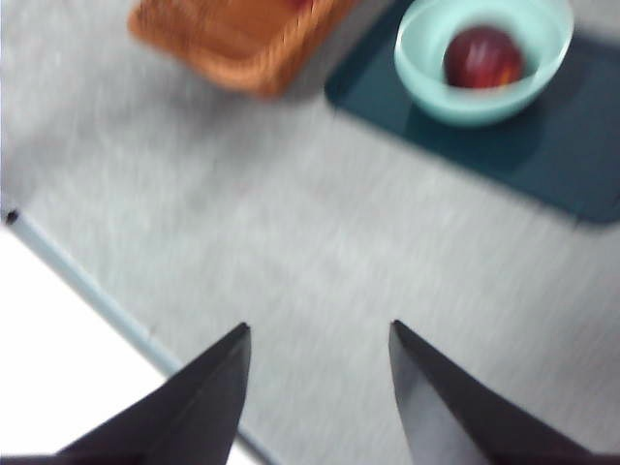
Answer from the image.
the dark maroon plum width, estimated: 2.2 inches
